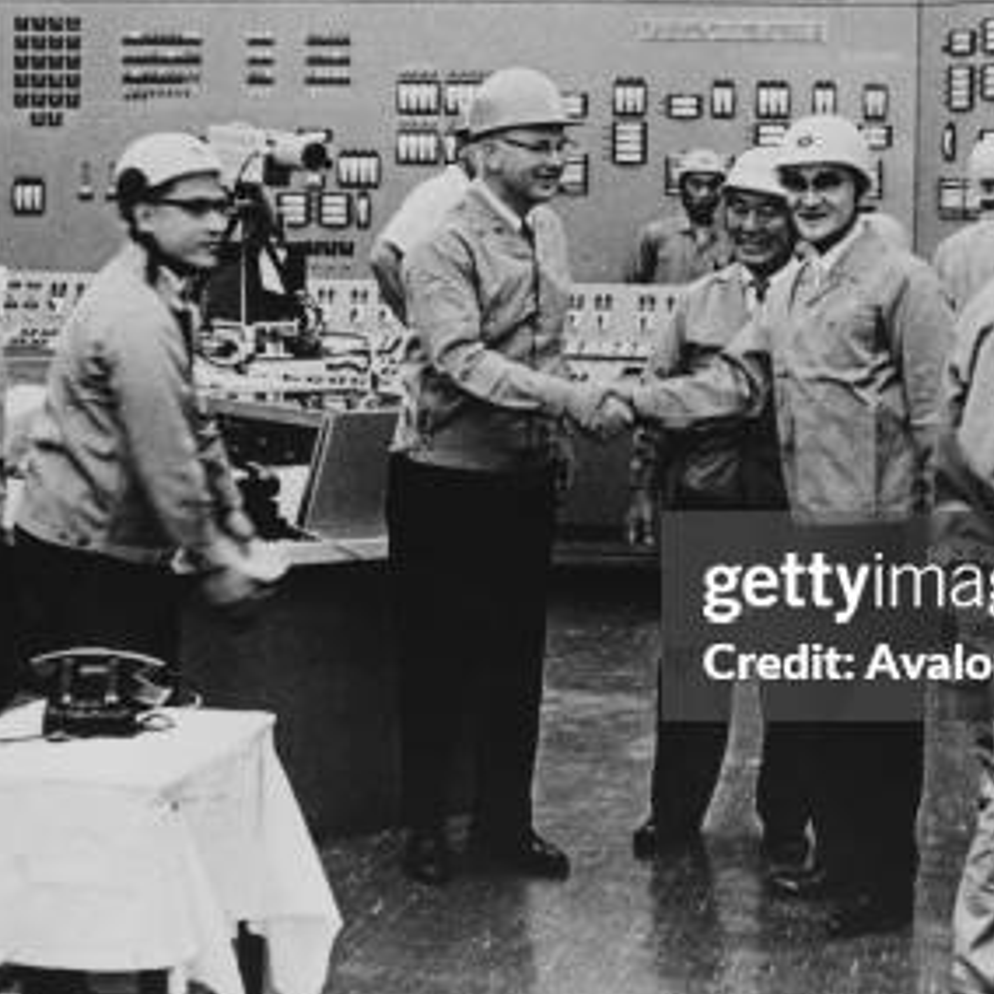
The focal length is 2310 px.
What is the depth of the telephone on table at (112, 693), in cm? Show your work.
Edges: (42, 706), (191, 698)
Physical span ≈ 20.1 cm
Span in the image = √((191 − 42)² + (706 − 698)²) = 149 px
Depth = focal length × physical span / span in the image = 2310 × 20.1 / 149 = 311.6 cm
